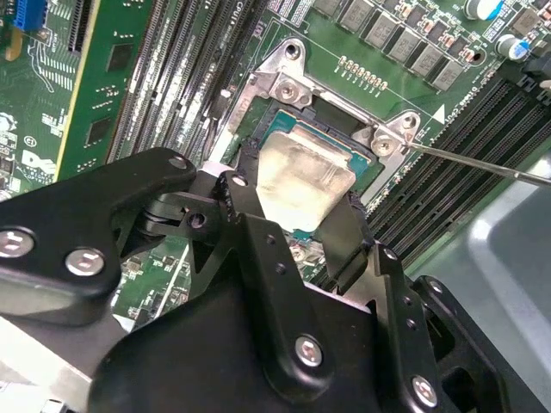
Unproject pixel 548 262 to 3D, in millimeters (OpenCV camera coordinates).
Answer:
(110, 23, 134)

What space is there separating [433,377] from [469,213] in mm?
118

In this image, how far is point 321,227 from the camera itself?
15.8cm

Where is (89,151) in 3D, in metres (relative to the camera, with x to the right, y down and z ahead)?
(-0.071, -0.020, 0.130)

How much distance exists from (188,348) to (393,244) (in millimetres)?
142

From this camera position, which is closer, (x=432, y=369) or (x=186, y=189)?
(x=432, y=369)

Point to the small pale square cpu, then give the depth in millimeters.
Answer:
(301, 184), 147 millimeters

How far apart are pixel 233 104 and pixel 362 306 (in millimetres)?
90

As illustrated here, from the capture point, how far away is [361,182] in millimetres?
157

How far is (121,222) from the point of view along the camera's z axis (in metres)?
0.081

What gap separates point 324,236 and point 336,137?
4.4 cm

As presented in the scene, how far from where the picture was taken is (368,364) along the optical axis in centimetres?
7.4

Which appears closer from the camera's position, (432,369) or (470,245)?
(432,369)

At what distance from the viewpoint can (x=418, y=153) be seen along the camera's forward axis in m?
0.149

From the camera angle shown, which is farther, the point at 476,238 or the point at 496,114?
the point at 476,238

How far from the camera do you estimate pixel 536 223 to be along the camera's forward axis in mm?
146

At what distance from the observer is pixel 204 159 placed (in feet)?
0.495

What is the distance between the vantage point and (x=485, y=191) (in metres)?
0.158
